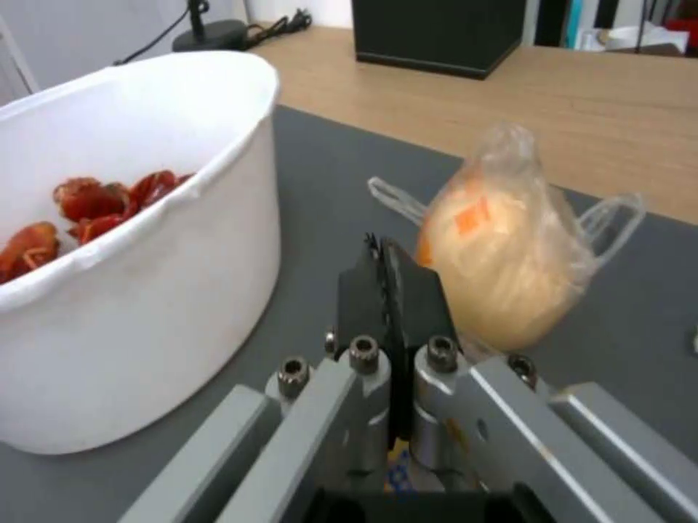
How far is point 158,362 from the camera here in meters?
0.17

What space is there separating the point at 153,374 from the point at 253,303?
61 mm

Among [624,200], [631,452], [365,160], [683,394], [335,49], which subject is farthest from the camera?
[335,49]

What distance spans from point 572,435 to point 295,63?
599mm

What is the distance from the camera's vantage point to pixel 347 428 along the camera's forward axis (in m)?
0.08

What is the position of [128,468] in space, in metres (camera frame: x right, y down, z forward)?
(-0.110, 0.078, 0.174)

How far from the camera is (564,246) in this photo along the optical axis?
0.17 meters

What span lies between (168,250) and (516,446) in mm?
138

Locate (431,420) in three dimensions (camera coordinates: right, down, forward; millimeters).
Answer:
(21, 30, 89)

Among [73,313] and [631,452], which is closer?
[631,452]

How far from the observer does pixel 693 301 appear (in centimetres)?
18.7

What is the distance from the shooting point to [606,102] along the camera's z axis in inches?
14.01

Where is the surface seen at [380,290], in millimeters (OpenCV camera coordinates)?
(11, 8, 118)

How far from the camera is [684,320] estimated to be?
18.1 centimetres

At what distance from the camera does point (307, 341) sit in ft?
0.68

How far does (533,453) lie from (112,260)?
0.14 meters

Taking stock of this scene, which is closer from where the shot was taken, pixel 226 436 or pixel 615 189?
pixel 226 436

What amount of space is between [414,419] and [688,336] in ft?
0.57

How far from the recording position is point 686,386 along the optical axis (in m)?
0.16

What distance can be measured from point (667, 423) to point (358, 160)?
0.26 meters

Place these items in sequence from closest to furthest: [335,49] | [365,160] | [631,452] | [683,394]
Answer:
[631,452] → [683,394] → [365,160] → [335,49]

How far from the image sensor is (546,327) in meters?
0.17
